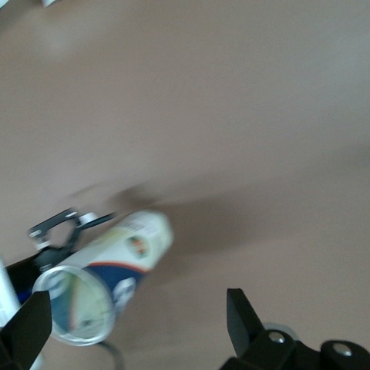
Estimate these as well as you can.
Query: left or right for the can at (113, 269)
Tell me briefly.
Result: Confirmed: left.
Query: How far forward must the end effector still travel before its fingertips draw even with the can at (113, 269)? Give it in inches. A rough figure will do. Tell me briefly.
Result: It's 5 inches.
